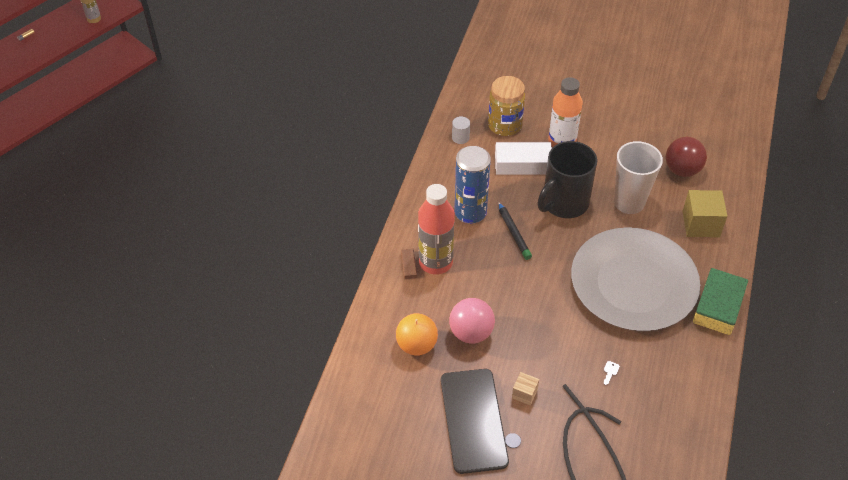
Find which of the spot at (506, 447) and the ball seen at (686, 156) lies farther from the camera. -> The ball seen at (686, 156)
At what distance from the camera does the bottle seen at (436, 231) appear in feet? Roughly is fine. -> 5 feet
Depth check: is the spot at (588, 378) in front of the spot at (56, 101) from the camera's point of view? Write 1 for yes and 0 for no. -> 1
Measured from the camera, is the spot at (780, 149) farther than the spot at (660, 231)? Write 1 for yes and 0 for no. -> 1
